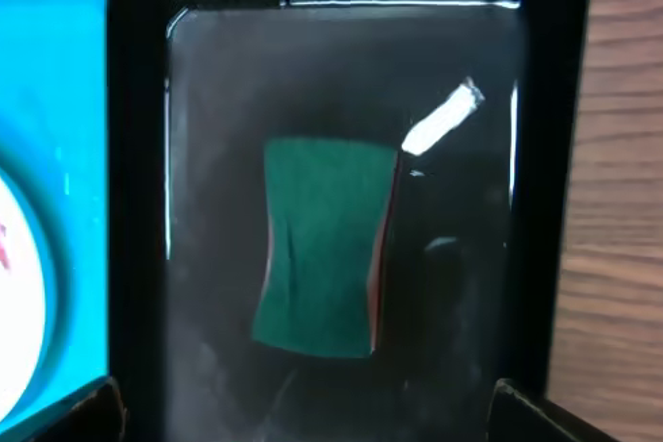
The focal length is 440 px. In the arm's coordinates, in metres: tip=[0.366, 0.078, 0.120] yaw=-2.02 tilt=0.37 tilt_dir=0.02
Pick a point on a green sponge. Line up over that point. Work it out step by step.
Green sponge: pixel (322, 250)
Spot straight below the gripper: (342, 301)
Error right in the picture: about -0.009 m
Error up in the picture: about 0.021 m
Picture right, in the arm's axes = (cos(yaw), sin(yaw)) = (cos(-2.02), sin(-2.02)) = (-0.434, -0.901)
Picture up, in the arm's axes = (-sin(yaw), cos(yaw)) = (0.901, -0.434)
Move = error right * picture right + error up * picture up = -0.009 * (-0.434, -0.901) + 0.021 * (0.901, -0.434) = (0.023, -0.001) m
Target = tip + move = (0.366, 0.078) + (0.023, -0.001) = (0.389, 0.077) m
Length of the move = sqrt(0.023^2 + (-0.001)^2) = 0.023 m
Already lined up (within 0.02 m)? 0.023 >= 0.02, so no
